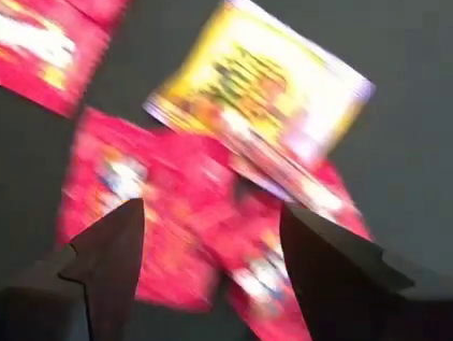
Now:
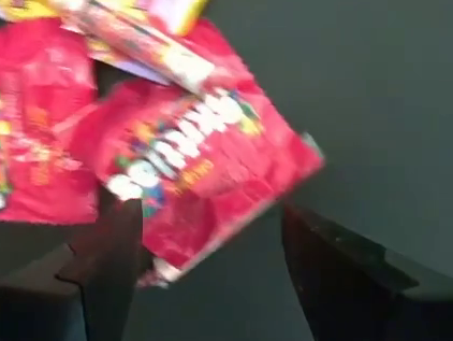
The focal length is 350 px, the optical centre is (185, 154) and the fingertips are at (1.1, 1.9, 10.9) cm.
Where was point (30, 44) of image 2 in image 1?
[188, 152]
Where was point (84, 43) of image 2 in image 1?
[231, 159]
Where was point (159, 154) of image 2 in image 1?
[279, 258]
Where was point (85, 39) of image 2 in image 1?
[234, 156]
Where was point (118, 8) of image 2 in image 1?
[268, 140]
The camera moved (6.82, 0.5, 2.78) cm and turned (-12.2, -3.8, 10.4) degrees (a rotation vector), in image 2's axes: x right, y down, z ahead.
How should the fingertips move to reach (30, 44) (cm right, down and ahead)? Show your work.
Same point in image 1: (188, 152)
Lens distortion: small
With the camera's turn undone = (188, 152) rotated by (12.2, 3.8, -10.4) degrees = (204, 74)
Disparity in x = 204 - 30 = 174 px
Pixels from centre = 204 - 185 = 19 px
Depth = (focal length · move right - pixels from centre · move ahead) / disparity = (350 · 6.82 - 19 · 2.78) / 174 = (2387 - 52.82) / 174 = 2334.18 / 174 = 13.4 cm
Right of the camera = (x - centre x) · depth / focal length = (30 - 185) · 13.4 / 350 = -5.9 cm
Down from the camera = (y - centre y) · depth / focal length = (44 - 154) · 13.4 / 350 = -4.2 cm
Offset = (right, down, depth) - fingertips = (-5.9, -4.2, 13.4) - (1.1, 1.9, 10.9) = (-7.0, -6.1, 2.5) cm
Is that point where the fingertips would close? no
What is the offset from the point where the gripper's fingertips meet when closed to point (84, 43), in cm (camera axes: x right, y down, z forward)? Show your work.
Same point in image 1: (231, 159)
Lens distortion: small
With the camera's turn undone = (231, 159) rotated by (12.2, 3.8, -10.4) degrees = (249, 73)
Disparity in x = 249 - 84 = 165 px
Pixels from centre = 249 - 185 = 64 px
Depth = (focal length · move right - pixels from centre · move ahead) / disparity = (350 · 6.82 - 64 · 2.78) / 165 = (2387 - 177.92) / 165 = 2209.08 / 165 = 13.4 cm
Right of the camera = (x - centre x) · depth / focal length = (84 - 185) · 13.4 / 350 = -3.9 cm
Down from the camera = (y - centre y) · depth / focal length = (43 - 154) · 13.4 / 350 = -4.2 cm
Offset = (right, down, depth) - fingertips = (-3.9, -4.2, 13.4) - (1.1, 1.9, 10.9) = (-5.0, -6.1, 2.5) cm
Is that point where the fingertips would close? no
